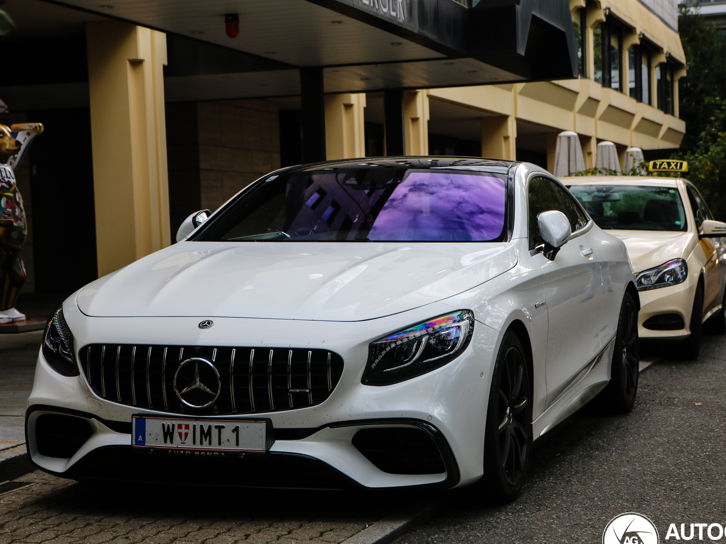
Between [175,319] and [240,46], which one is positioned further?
[240,46]

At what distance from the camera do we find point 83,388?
4.12 m

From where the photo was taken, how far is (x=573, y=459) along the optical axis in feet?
17.5

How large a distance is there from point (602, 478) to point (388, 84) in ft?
38.9

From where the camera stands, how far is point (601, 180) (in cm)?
994

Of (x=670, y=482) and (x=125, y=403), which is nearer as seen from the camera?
(x=125, y=403)

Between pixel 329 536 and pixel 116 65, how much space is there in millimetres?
9991

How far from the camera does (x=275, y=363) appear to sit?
3.87m

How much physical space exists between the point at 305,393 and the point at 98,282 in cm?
136

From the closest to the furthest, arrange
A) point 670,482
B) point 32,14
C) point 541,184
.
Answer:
point 670,482
point 541,184
point 32,14

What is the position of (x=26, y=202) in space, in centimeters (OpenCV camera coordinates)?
(-603, -124, 1862)

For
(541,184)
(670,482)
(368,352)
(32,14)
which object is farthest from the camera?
(32,14)

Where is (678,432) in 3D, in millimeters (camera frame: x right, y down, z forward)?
(1819, 926, 5976)

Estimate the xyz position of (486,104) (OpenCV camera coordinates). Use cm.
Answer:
(286, -390, 2408)

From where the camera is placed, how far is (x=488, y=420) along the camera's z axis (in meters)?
4.12

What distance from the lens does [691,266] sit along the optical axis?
28.2 ft

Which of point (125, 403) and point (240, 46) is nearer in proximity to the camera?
point (125, 403)

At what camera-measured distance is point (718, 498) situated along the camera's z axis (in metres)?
4.50

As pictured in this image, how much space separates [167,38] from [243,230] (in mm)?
9976

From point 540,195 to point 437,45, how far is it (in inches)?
281

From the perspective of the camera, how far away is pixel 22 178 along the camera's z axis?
18.5m

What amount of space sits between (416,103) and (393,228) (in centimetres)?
1668

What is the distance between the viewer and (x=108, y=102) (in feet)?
42.4
